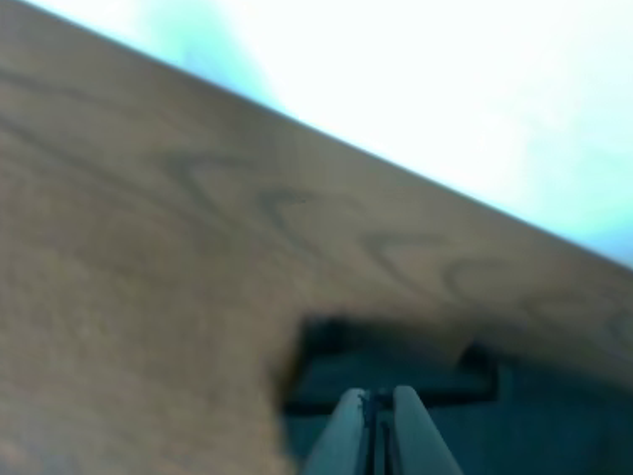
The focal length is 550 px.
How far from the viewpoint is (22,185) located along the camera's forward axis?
44.3 cm

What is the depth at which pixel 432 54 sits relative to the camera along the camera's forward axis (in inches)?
17.75

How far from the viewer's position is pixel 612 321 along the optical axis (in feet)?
2.074

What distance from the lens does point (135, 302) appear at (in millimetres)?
442

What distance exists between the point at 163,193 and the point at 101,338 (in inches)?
5.10

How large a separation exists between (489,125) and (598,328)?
296mm

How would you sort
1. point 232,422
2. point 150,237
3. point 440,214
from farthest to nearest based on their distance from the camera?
point 440,214 > point 150,237 > point 232,422

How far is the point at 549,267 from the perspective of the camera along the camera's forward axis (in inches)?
24.56

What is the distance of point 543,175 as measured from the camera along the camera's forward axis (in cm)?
55.5

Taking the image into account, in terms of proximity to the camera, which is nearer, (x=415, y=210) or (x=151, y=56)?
(x=151, y=56)

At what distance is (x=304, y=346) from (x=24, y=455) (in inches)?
8.38

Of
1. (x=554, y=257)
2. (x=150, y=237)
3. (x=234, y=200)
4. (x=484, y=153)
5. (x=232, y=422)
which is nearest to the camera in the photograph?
(x=232, y=422)

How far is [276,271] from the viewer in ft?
1.625

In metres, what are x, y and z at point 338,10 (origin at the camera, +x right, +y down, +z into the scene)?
(0.018, -0.183, 0.434)

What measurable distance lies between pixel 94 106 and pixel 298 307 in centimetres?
24.8

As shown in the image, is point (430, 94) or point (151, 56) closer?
point (430, 94)

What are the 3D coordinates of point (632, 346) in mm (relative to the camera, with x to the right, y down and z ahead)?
(383, 133, 629)

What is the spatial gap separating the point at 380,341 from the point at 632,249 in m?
0.366

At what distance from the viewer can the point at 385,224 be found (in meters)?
0.558

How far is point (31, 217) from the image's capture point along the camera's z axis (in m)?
0.437

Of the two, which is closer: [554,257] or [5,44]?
[5,44]

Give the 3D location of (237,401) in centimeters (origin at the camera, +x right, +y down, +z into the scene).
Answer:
(-6.1, 13.0, 44.3)

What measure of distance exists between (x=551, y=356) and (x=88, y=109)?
0.520 m
